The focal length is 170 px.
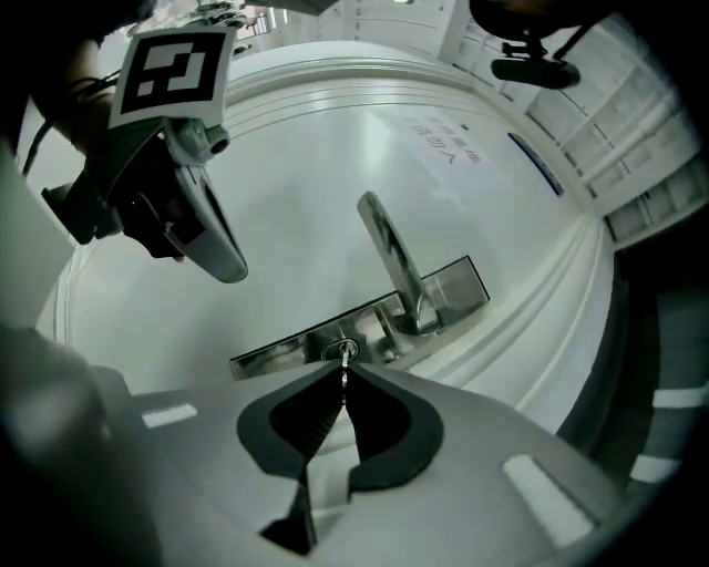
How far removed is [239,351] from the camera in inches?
6.60

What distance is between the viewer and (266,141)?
9.79 inches

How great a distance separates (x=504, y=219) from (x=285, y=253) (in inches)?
14.63

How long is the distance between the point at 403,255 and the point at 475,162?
35.1 cm

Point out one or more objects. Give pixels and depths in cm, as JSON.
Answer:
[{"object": "round keyhole", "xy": [340, 350], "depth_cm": 16.3}, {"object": "lock plate", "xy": [281, 347], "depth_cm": 16.4}]

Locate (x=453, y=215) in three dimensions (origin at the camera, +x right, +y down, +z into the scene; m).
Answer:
(0.156, -0.099, 0.226)

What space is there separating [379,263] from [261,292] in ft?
0.484

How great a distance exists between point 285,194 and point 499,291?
0.346 meters

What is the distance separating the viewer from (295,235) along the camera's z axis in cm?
20.5

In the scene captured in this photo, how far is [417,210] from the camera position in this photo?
22.3 cm

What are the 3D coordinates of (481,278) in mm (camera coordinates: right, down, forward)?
(182, -1, 203)

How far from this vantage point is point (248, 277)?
190 millimetres

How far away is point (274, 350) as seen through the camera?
163mm

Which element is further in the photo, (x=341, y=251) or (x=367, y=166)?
(x=367, y=166)

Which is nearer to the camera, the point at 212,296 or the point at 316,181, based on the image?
the point at 212,296

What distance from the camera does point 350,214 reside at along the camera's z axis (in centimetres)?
21.6

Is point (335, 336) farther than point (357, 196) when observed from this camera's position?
No

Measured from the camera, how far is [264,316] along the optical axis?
180 mm
